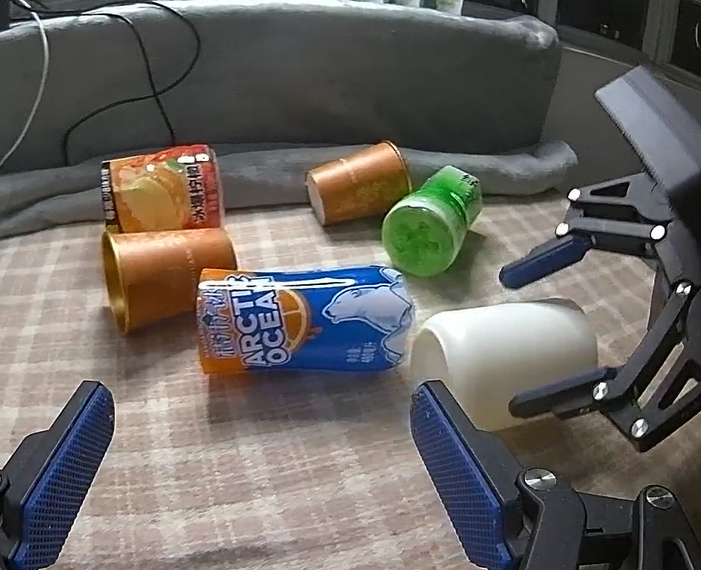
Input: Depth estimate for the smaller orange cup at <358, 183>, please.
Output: Approx. 16.0 inches
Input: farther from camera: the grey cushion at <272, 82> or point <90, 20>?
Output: The grey cushion at <272, 82>
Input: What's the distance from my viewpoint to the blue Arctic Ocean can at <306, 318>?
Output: Approx. 10.0 inches
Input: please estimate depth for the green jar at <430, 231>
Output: Approx. 14.1 inches
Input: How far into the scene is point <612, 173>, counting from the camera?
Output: Approx. 27.2 inches
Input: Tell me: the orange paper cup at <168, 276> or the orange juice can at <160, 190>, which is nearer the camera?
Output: The orange paper cup
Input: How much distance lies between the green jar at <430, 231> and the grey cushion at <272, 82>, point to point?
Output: Approx. 8.7 inches
